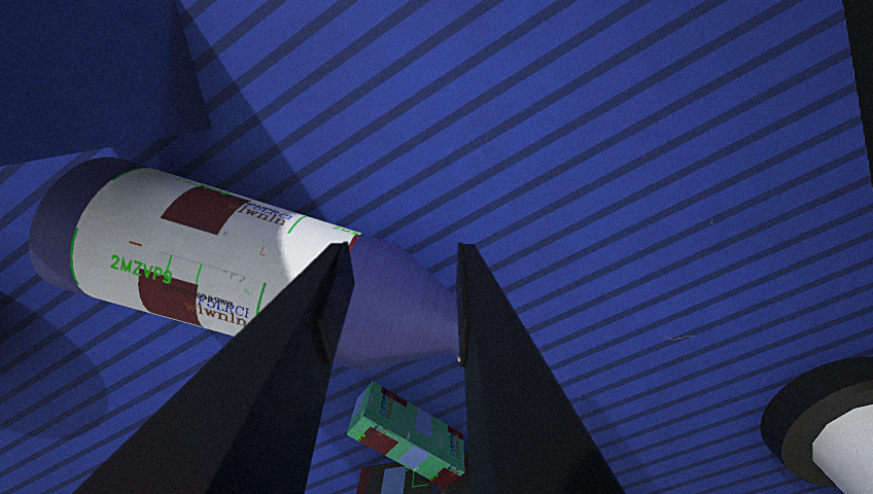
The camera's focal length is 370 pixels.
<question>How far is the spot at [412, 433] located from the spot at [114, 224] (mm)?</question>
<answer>183</answer>
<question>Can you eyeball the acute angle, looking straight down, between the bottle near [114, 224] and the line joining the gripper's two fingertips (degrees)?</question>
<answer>18</answer>
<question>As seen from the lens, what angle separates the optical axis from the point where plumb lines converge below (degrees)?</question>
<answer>23</answer>
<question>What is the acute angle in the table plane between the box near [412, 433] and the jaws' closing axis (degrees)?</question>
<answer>37</answer>
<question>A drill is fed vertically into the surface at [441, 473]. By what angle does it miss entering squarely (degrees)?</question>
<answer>0</answer>
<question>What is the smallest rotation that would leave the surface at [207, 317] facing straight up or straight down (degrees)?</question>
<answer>18</answer>
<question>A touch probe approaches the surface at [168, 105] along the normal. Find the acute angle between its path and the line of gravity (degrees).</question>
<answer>90</answer>
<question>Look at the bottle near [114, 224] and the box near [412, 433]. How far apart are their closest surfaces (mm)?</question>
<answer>47</answer>
